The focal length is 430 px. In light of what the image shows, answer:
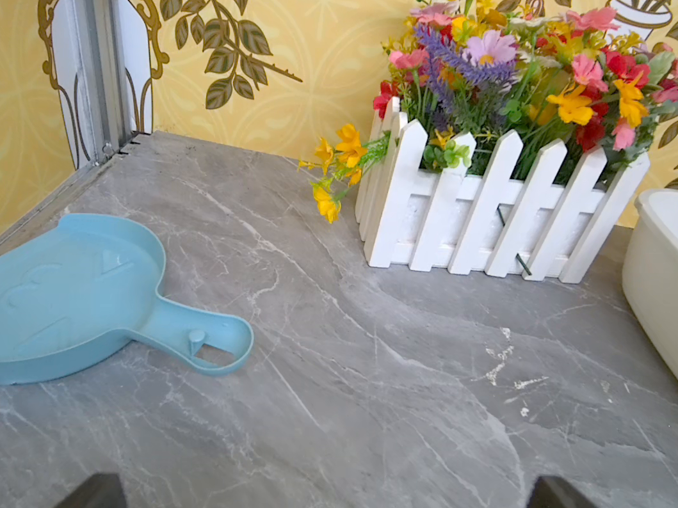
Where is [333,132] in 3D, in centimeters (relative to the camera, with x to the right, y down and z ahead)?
(-0.8, -13.6, 51.3)

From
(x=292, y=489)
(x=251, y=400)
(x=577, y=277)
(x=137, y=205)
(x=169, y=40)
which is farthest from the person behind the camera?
(x=169, y=40)

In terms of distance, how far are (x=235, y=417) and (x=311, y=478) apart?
5.2cm

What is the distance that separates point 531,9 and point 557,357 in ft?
1.071

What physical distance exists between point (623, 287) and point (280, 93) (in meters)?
0.395

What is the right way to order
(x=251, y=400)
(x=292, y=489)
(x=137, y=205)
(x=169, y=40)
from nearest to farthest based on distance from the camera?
(x=292, y=489) → (x=251, y=400) → (x=137, y=205) → (x=169, y=40)

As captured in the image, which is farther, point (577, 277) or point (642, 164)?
point (577, 277)

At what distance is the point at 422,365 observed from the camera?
291 mm

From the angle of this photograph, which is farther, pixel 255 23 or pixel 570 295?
pixel 255 23

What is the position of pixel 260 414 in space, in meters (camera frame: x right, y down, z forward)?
(-0.044, 0.084, 0.239)

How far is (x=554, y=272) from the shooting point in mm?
397

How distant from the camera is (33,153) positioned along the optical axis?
0.405 meters

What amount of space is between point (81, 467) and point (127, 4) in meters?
0.445

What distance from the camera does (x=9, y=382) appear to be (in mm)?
219

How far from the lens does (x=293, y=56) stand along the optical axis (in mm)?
473

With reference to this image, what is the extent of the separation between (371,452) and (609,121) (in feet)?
0.828

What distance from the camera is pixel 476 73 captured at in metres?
0.249

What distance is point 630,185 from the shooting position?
1.144ft

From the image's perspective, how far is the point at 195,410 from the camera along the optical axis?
233 millimetres

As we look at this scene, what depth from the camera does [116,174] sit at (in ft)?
1.343

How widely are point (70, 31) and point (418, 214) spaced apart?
38.9 centimetres

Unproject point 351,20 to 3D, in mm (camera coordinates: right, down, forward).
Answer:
(12, -230, 453)

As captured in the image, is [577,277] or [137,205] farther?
[577,277]
